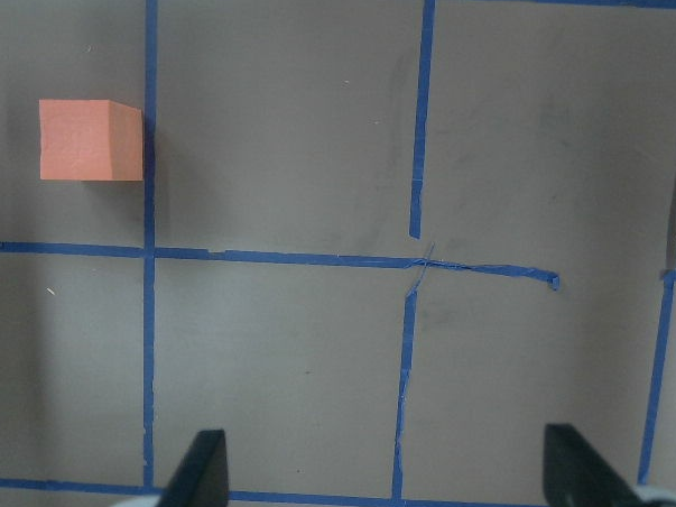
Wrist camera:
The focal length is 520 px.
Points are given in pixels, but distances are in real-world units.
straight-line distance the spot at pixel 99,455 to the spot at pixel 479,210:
432 mm.
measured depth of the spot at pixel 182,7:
455 mm.
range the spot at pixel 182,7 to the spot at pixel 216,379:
338 mm.
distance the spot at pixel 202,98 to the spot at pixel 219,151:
49 mm.
